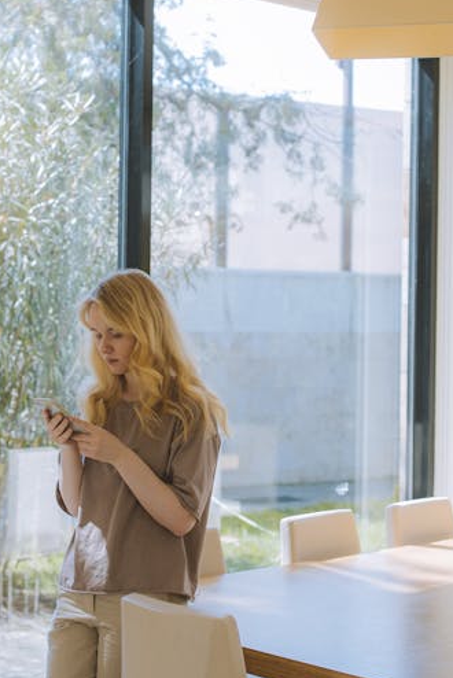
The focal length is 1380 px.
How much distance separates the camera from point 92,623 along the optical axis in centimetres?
314

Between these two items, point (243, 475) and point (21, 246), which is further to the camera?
point (243, 475)

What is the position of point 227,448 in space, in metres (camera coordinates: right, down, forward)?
(0.00, 0.45, 5.75)

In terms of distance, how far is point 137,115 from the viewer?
5.19 metres

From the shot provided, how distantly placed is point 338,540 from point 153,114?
1.86 metres

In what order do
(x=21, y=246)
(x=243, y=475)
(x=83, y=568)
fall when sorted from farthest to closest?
(x=243, y=475) > (x=21, y=246) > (x=83, y=568)

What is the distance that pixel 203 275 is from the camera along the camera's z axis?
18.3ft

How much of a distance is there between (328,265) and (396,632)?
3.21m

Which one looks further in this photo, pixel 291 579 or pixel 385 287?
pixel 385 287

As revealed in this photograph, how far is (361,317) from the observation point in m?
6.49

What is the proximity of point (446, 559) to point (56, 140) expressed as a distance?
6.61ft

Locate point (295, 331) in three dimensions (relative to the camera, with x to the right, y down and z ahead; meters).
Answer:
(0.30, -0.03, 6.07)

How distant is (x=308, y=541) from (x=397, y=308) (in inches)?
106

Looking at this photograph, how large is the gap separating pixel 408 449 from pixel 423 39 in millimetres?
3561

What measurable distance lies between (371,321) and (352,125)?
93cm

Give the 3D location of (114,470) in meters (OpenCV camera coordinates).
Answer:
(-0.26, 0.30, 3.16)

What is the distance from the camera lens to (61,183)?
498 cm

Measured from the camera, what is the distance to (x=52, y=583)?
4.98 meters

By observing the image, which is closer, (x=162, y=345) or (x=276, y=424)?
(x=162, y=345)

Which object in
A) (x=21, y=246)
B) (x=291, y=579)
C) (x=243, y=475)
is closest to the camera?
(x=291, y=579)

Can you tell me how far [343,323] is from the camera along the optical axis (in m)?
6.37

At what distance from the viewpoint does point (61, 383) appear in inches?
196

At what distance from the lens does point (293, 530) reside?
4.20m
